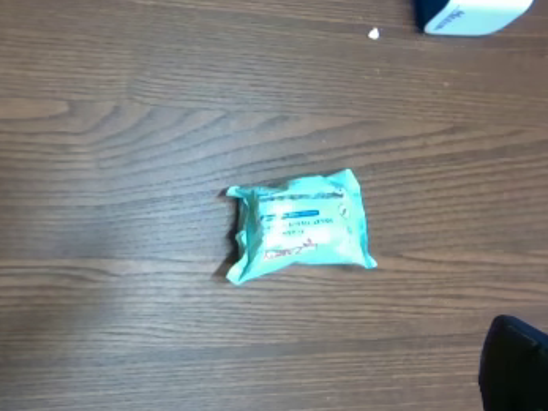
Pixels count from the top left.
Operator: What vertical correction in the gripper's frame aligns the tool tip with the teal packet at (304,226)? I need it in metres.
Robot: The TCP, moving up or down in gripper coordinates to center on the teal packet at (304,226), needs to go 0.145 metres down.
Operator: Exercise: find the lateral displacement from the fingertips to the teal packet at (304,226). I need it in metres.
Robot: Roughly 0.077 metres right for the teal packet at (304,226).
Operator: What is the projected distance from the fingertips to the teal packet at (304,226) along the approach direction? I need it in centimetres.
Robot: I'd say 26.1 centimetres.
